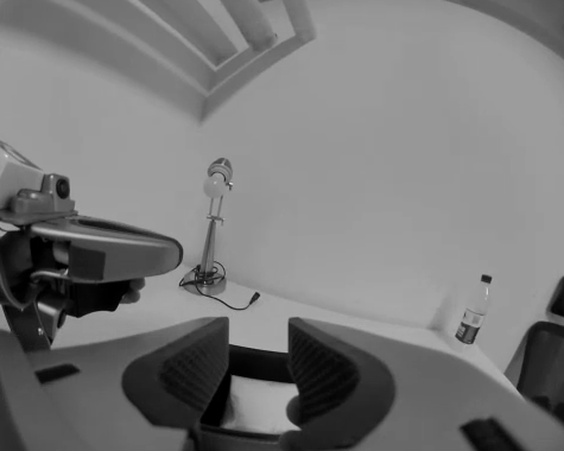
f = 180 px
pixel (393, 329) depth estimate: 48.1 cm.
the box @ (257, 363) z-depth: 21.2 cm.
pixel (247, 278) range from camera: 66.6 cm.
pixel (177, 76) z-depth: 57.3 cm.
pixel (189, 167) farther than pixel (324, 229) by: 14.6 cm.
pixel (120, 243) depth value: 7.9 cm.
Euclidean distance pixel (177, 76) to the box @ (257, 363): 101.9 cm.
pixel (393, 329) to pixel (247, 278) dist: 53.5 cm.
